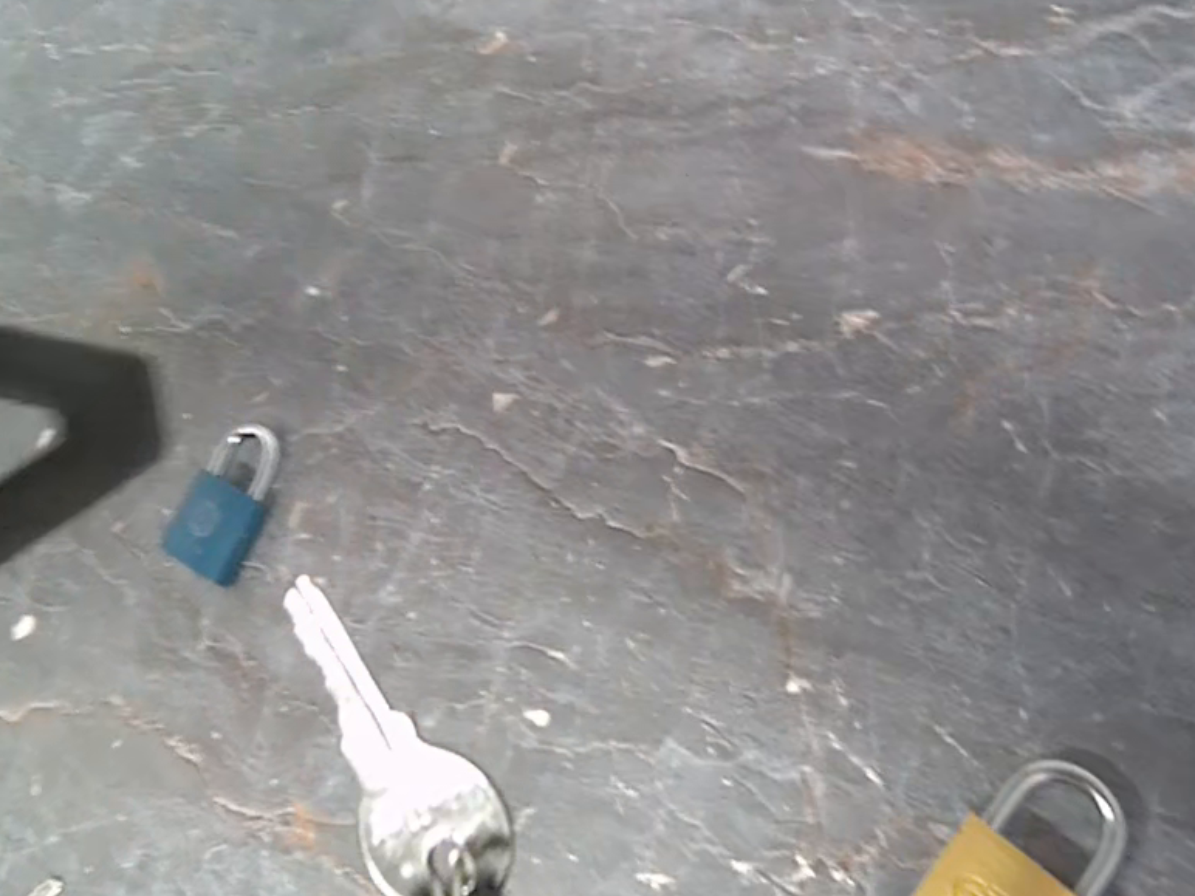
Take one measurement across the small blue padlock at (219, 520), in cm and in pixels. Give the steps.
Real size ≈ 4.4 cm
Opposite edges: (192, 571), (269, 427)
Apparent size = √((269 − 192)² + (571 − 427)²) = 163 px
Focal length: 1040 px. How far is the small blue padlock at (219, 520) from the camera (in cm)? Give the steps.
Distance = focal length × real size ÷ apparent size = 1040 × 4.4 ÷ 163 = 28.1 cm
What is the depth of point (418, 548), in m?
0.27
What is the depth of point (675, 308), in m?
0.26
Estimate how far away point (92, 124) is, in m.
0.40
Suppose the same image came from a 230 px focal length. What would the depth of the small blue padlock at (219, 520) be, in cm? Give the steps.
Distance = focal length × real size ÷ apparent size = 230 × 4.4 ÷ 163 = 6.2 cm
